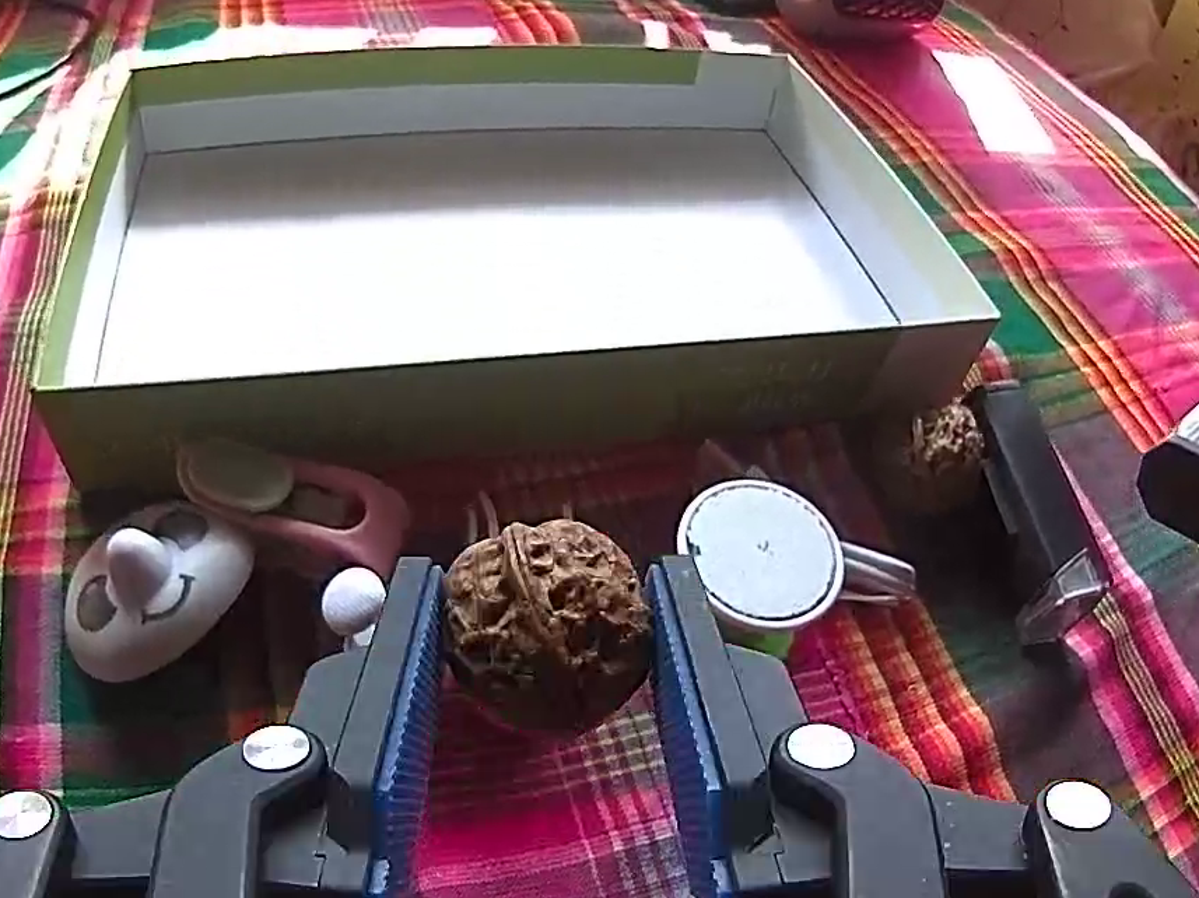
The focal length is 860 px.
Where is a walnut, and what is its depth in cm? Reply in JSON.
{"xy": [544, 602], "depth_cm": 10.7}
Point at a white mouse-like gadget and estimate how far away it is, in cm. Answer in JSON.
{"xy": [149, 589], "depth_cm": 14.7}
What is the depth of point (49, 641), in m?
0.157
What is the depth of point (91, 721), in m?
0.148
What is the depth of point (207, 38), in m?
0.339
